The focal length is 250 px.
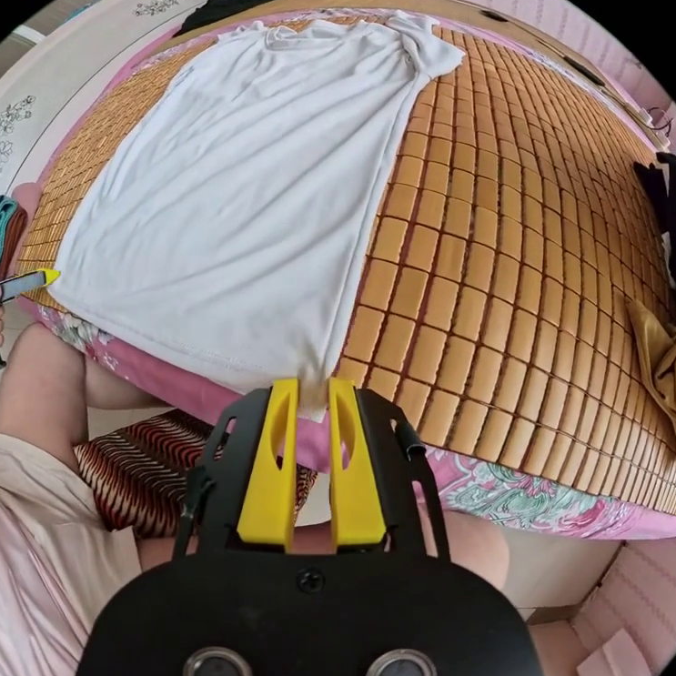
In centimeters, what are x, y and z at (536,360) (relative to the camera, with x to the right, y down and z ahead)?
(17.0, 1.2, 18.1)

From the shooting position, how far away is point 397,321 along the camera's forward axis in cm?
20.0

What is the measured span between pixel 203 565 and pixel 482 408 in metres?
0.206

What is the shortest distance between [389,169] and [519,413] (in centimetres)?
24.2

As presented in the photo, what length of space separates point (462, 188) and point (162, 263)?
12.18 inches

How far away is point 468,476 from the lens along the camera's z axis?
0.181 meters

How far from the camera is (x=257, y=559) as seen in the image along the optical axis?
0.039 m

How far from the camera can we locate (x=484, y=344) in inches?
7.48

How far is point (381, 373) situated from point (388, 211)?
5.68 inches

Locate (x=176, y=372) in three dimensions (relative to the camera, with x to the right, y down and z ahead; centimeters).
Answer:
(-15.9, 3.0, 21.6)

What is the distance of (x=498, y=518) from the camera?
0.623ft

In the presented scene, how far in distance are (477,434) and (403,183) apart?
23.2 cm

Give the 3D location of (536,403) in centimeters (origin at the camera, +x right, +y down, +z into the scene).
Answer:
(17.1, 4.7, 17.6)

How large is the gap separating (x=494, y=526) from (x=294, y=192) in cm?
38.6

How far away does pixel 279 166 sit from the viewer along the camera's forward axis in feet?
0.746

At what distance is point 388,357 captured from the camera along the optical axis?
0.643 ft

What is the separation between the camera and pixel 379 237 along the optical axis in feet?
0.703

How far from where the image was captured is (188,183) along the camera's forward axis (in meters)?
0.237
